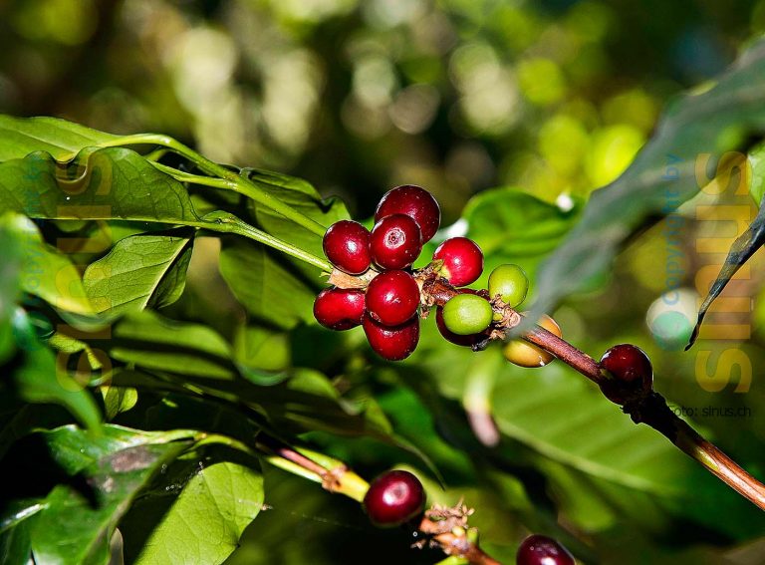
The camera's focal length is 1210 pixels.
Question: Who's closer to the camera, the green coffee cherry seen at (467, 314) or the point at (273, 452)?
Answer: The green coffee cherry seen at (467, 314)

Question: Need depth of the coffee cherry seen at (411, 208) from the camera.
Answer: Approximately 0.300 m

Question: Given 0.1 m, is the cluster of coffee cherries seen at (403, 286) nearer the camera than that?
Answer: No

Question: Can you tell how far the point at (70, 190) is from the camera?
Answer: Approximately 0.286 m

